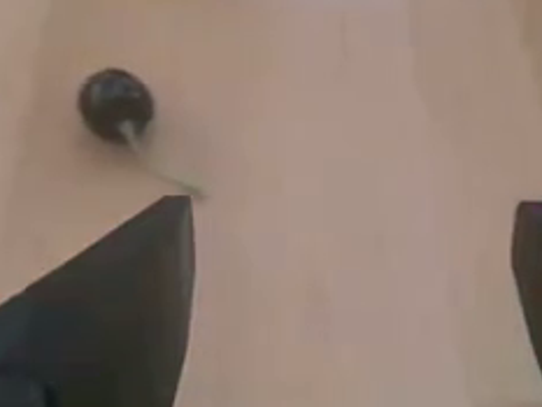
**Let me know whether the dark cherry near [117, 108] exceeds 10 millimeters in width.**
yes

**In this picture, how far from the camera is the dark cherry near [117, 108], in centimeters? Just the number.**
24.5

